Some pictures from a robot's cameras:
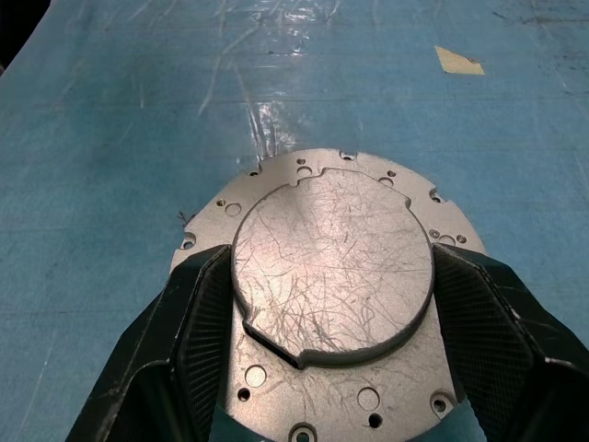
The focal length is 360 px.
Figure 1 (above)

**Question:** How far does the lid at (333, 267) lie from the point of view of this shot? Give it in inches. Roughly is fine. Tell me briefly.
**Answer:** Maybe 4 inches.

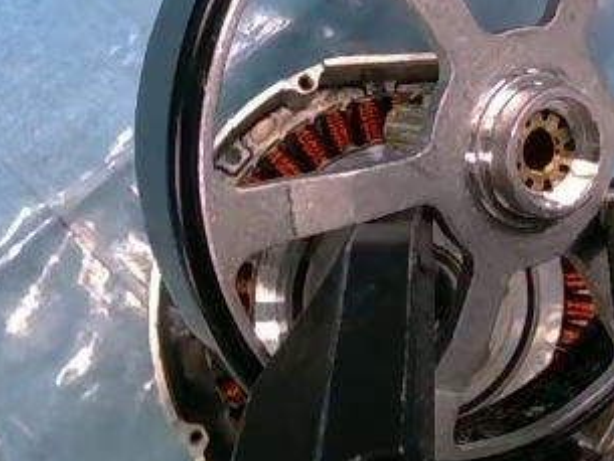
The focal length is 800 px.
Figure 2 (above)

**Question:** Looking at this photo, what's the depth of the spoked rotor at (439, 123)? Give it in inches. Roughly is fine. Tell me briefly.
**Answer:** Depth: 3 inches.

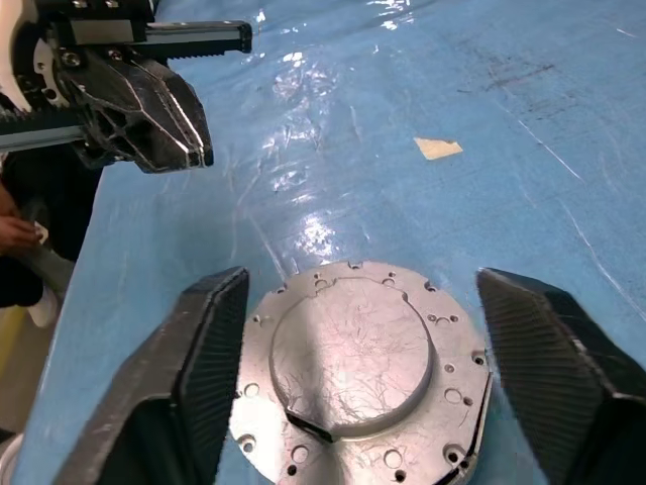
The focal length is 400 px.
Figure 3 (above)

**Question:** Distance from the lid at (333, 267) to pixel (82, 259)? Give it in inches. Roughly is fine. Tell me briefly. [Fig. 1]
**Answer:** roughly 4 inches

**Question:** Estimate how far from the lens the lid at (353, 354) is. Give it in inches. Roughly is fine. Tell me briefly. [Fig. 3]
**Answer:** It's 5 inches away.

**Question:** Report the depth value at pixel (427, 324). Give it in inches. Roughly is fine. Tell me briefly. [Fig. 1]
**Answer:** Around 4 inches.

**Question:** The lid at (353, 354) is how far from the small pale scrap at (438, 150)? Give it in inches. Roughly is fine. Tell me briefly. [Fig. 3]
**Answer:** roughly 7 inches

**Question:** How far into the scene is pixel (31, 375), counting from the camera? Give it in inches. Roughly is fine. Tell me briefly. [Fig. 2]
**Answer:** About 6 inches from the camera.

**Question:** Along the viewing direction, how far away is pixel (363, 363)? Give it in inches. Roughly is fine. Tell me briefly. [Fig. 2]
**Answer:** Estimated at 3 inches.

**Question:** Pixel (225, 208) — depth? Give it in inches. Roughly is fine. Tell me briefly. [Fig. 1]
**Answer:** I'd say 5 inches.

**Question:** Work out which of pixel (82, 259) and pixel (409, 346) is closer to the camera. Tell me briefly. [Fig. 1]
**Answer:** Pixel (409, 346) is closer.

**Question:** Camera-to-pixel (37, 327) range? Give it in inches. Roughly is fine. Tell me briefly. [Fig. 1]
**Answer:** It's 5 inches away.

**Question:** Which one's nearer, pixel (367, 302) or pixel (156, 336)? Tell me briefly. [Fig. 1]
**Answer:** Pixel (156, 336) is nearer.

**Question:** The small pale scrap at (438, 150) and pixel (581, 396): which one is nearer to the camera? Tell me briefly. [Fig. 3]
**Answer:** That would be pixel (581, 396).

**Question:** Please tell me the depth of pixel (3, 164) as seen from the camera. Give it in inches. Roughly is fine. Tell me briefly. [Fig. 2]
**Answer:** Pixel (3, 164) sits about 6 inches away.

